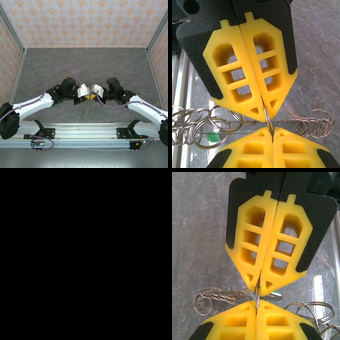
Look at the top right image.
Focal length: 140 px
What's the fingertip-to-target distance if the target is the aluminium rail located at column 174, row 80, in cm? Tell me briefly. About 27.9 cm.
